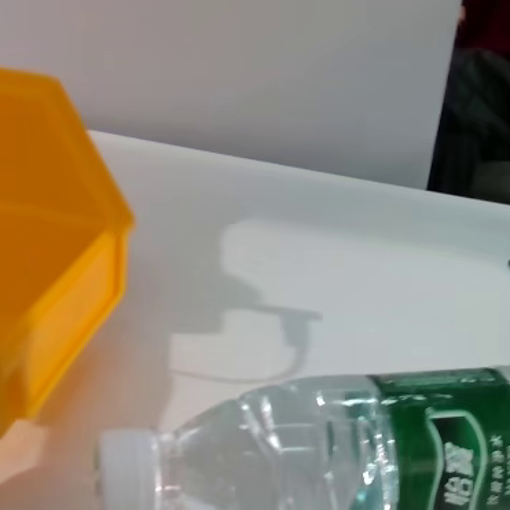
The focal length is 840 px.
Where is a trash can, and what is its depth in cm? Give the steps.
Pixel: (10, 298)
Edges: (30, 73), (30, 469)
Size in the image = 469 - 73 = 396 px
Real size ~ 16.4 cm
Depth = focal length * real size / size in the image = 840 * 16.4 / 396 = 34.8 cm
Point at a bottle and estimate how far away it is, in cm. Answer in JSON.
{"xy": [367, 457], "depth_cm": 28.1}
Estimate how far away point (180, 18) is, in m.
0.671
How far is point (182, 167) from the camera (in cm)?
63.7
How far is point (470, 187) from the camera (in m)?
1.876
